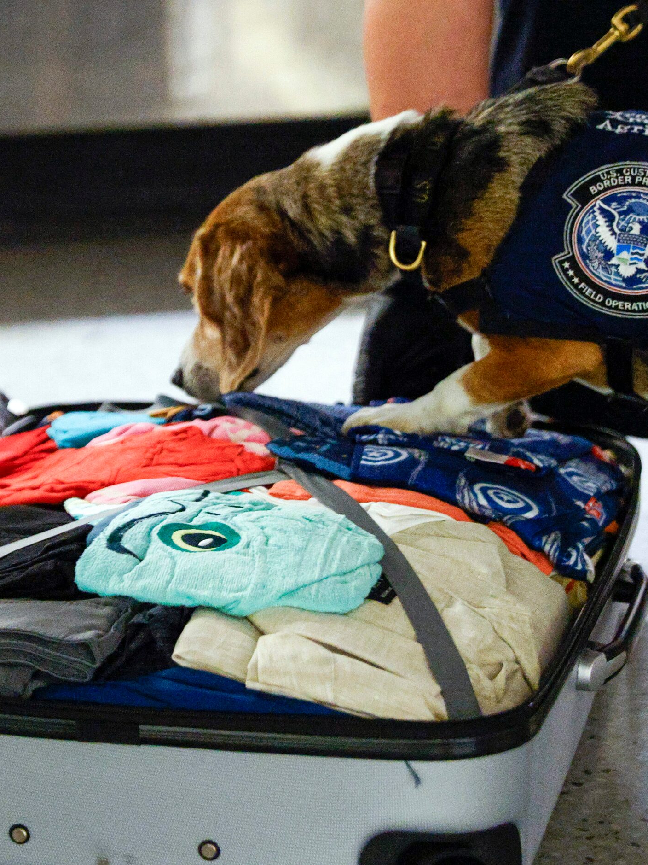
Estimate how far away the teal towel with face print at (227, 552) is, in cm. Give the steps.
Edge pixels: (90, 532), (379, 575)
Physical size ≈ 20.7 cm
Apparent size = √((379 - 90)² + (575 - 532)²) = 292 px
Focal length ≈ 4500 px
Depth = focal length · physical size / apparent size = 4500 · 20.7 / 292 = 319.0 cm
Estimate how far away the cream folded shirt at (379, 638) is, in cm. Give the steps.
Edge pixels: (196, 610), (539, 683)
Physical size ≈ 24.7 cm
Apparent size = √((539 - 196)² + (683 - 610)²) = 351 px
Depth = focal length · physical size / apparent size = 4500 · 24.7 / 351 = 316.7 cm
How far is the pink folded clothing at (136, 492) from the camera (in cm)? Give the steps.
Edge pixels: (87, 501), (191, 479)
Physical size ≈ 7.8 cm
Apparent size = √((191 - 87)² + (501 - 479)²) = 106 px
Depth = focal length · physical size / apparent size = 4500 · 7.8 / 106 = 331.1 cm
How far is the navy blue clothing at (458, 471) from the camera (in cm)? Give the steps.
Edge pixels: (224, 395), (597, 549)
Physical size ≈ 29.9 cm
Apparent size = √((597 - 224)² + (549 - 395)²) = 404 px
Depth = focal length · physical size / apparent size = 4500 · 29.9 / 404 = 333.0 cm
